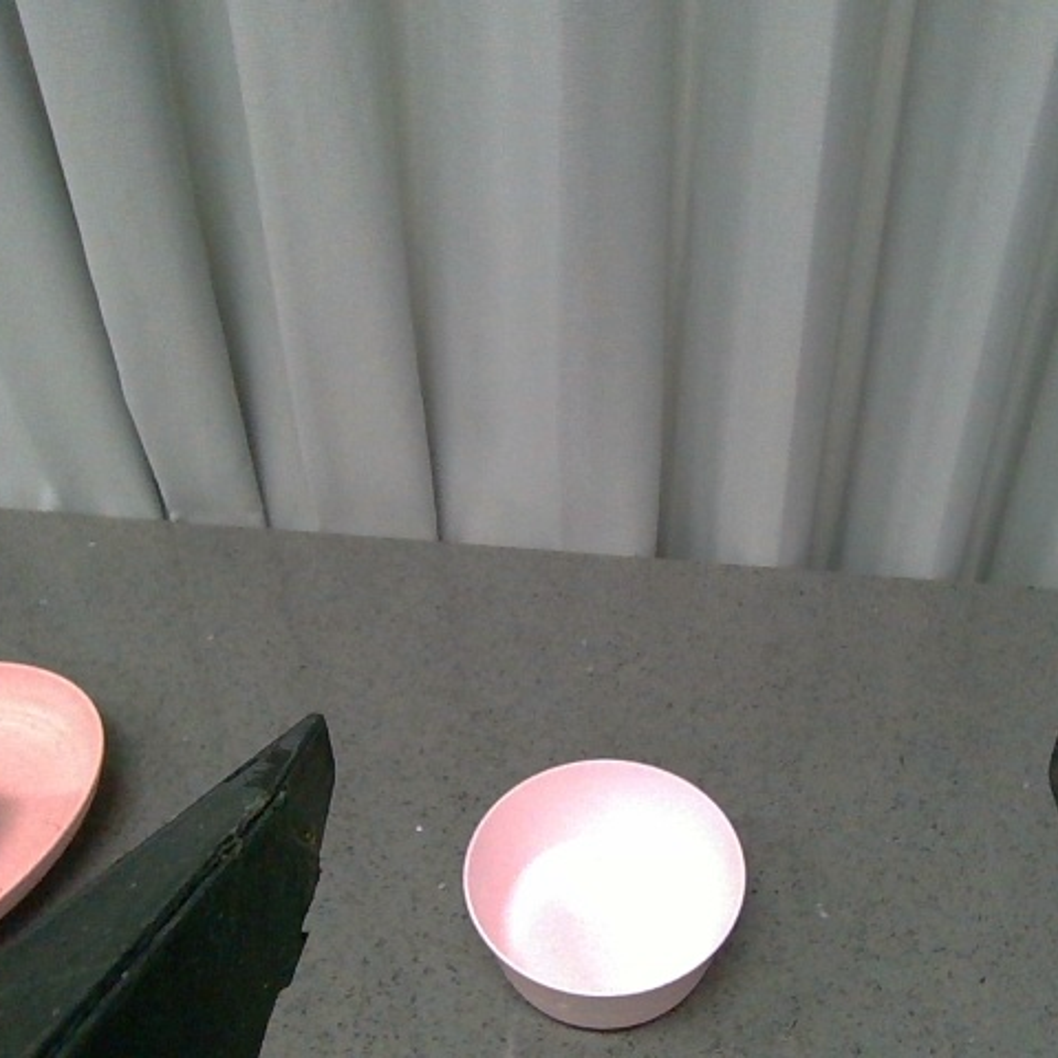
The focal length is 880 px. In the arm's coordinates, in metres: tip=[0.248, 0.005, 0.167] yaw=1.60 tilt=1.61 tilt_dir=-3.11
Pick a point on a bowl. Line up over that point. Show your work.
Bowl: pixel (602, 889)
Spot straight below the gripper: below the image
Offset right in the image ≈ -0.013 m
Offset up in the image ≈ 0.214 m
Image right, in the arm's axes = (cos(yaw), sin(yaw)) = (cos(1.60), sin(1.60)) = (-0.029, 1.000)
Image up, in the arm's axes = (-sin(yaw), cos(yaw)) = (-1.000, -0.029)
Move = offset right × image right + offset up × image up = -0.013 × (-0.029, 1.000) + 0.214 × (-1.000, -0.029) = (-0.214, -0.019) m
Goal = tip + move = (0.248, 0.005) + (-0.214, -0.019) = (0.034, -0.014) m
Length of the move = √((-0.214)² + (-0.019)²) = 0.215 m
Lined up already (within 0.02 m)? 0.215 ≥ 0.02, so no
